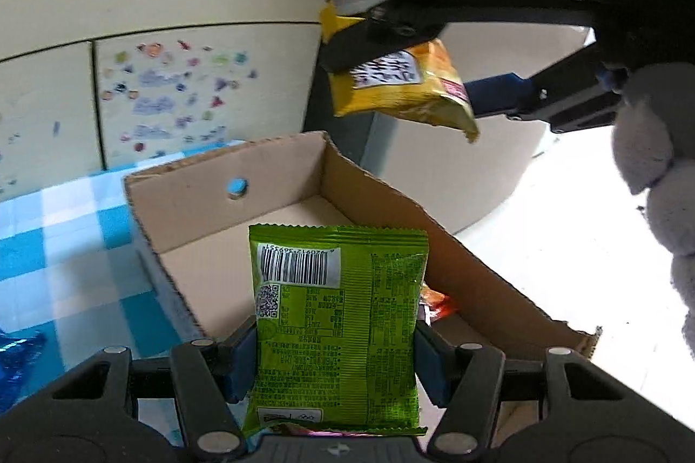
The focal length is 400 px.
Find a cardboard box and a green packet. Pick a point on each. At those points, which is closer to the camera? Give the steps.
Cardboard box: at (383, 197), depth: about 34.0 cm
Green packet: at (337, 326), depth: about 13.7 cm
Compare the depths: 13.7 < 34.0
Closer: green packet
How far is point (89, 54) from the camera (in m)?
0.29
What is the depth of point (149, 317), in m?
0.27
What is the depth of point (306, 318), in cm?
13.6
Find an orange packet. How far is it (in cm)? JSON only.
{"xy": [440, 304], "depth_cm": 28.4}
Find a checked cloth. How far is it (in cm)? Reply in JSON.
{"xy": [26, 240], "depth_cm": 28.0}
